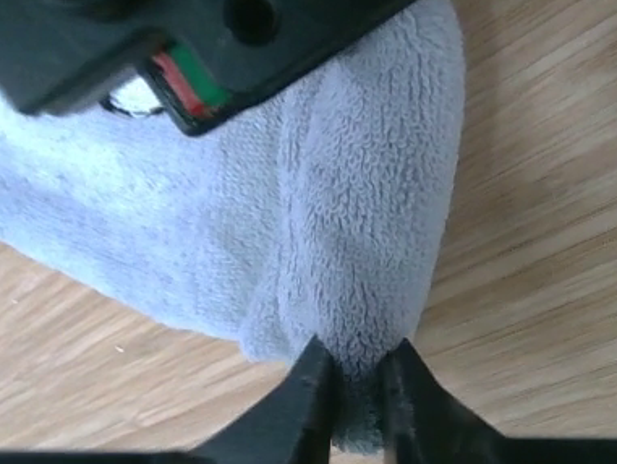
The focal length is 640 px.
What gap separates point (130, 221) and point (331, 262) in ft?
0.25

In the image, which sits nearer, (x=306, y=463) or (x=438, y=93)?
(x=306, y=463)

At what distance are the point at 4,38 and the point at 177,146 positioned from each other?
125 mm

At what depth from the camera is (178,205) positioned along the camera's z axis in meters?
0.17

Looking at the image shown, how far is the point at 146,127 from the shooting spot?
0.563 feet

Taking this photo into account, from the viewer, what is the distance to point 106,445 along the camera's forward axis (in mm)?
239

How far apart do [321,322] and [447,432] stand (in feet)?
0.16

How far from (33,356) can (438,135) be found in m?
0.19

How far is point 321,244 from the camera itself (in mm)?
132

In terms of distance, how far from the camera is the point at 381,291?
0.419ft

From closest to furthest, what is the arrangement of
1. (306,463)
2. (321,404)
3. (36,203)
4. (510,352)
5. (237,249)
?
(306,463) → (321,404) → (510,352) → (237,249) → (36,203)

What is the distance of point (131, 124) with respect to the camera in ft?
0.57

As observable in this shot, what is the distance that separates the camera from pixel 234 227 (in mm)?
166

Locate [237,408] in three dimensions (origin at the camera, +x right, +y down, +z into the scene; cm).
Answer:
(-2.2, 5.5, 19.9)

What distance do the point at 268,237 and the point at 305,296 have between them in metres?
0.03

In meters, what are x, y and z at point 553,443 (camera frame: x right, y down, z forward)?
(0.014, 0.012, 0.033)

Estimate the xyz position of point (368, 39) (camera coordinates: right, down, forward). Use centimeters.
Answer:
(1.2, -3.7, 12.4)

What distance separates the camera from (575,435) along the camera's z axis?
14.2 cm

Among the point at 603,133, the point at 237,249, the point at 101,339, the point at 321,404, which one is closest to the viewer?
the point at 321,404

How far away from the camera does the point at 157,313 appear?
7.47 inches

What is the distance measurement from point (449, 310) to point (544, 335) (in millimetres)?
24

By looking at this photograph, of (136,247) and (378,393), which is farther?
(136,247)

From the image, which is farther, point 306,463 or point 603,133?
point 603,133
